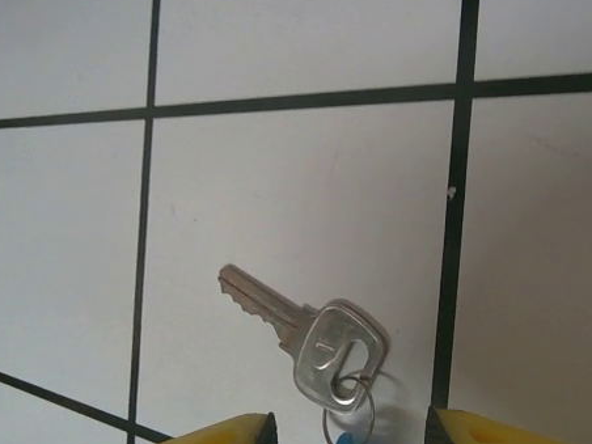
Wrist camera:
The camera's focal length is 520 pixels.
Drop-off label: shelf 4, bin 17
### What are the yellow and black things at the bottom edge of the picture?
They look like the fingers of the gripper that the camera is mounted on.

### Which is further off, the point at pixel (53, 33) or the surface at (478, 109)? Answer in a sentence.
Ranking the point at pixel (53, 33) and the surface at (478, 109) by depth, the farther comes out as the point at pixel (53, 33).

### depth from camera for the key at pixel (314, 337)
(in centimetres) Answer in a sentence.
The camera's distance to the key at pixel (314, 337) comes out to 12.8 centimetres.

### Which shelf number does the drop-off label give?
The label gives shelf 4.

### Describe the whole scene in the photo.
A silver key on a thin metal ring lies on a white tiled surface with dark grout lines. Yellow and black gripper fingers poke in along the bottom edge, and a small bit of something blue shows between them.

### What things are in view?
A key, a metal ring, white tiles, gripper fingers, and a small blue object.

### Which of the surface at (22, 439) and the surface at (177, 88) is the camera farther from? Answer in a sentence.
Comparing the surface at (177, 88) and the surface at (22, 439), the more distant object is the surface at (22, 439).

